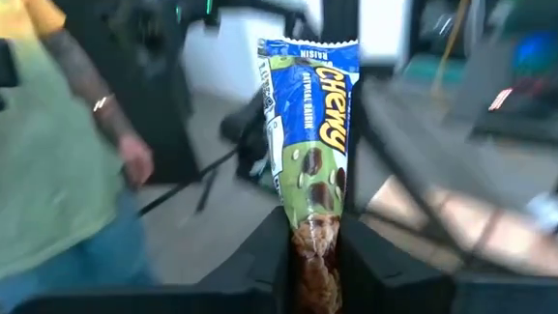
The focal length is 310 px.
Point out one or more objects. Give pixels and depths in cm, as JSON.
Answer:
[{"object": "bar", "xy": [311, 134], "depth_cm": 9.5}]

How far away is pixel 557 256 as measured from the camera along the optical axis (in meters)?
0.460

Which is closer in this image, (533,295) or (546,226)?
(533,295)

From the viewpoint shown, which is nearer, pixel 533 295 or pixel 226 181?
pixel 533 295

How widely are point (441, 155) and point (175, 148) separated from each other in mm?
1708

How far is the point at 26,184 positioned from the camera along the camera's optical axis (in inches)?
21.65

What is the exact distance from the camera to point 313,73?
0.107 meters

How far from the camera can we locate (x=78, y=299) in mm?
34

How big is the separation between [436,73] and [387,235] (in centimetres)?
279.1

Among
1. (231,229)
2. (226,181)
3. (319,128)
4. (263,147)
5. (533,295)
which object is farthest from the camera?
(226,181)

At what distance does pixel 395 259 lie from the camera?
0.066m

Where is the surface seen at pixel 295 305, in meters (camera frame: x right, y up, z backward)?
(0.004, -0.041, -0.085)

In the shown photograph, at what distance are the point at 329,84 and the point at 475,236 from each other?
525 mm

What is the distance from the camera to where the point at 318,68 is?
109mm

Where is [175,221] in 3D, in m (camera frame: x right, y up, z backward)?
(-0.679, -0.425, -2.039)

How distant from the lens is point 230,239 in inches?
72.51

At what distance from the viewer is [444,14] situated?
9.369 feet

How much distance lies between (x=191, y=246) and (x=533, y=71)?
1721 millimetres
